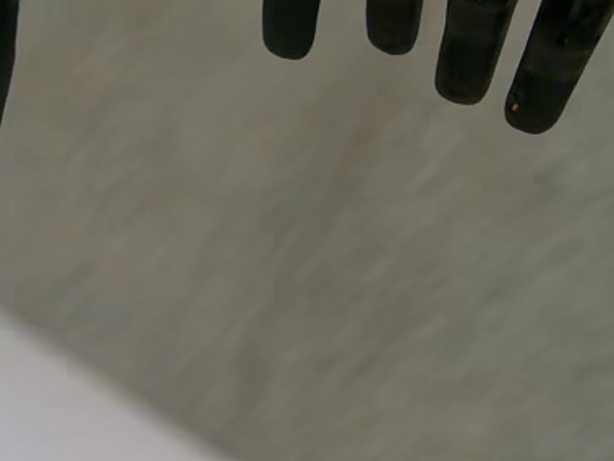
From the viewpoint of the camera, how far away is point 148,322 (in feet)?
2.387

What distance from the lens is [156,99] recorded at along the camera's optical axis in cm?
73.4

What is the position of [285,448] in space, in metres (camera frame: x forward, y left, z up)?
(0.669, 0.023, -0.234)

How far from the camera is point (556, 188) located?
591 millimetres

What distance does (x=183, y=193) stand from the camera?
719mm

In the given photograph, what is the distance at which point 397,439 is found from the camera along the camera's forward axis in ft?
2.073

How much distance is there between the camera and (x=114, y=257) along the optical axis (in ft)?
2.455

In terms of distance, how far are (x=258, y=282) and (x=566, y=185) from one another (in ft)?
1.035

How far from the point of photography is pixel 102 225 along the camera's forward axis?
755 mm

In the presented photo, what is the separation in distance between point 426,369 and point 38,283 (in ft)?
1.521

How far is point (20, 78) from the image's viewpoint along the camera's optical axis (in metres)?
0.801

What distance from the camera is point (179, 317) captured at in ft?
2.350

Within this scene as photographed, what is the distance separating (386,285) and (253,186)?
0.582 feet

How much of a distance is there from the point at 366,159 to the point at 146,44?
29.8 cm

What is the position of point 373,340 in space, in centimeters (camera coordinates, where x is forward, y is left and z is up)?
(64.2, -6.6, -11.1)

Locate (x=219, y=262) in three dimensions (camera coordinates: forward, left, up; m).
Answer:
(0.702, 0.097, -0.036)

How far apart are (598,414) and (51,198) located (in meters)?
0.649

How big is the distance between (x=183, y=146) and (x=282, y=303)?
8.29 inches
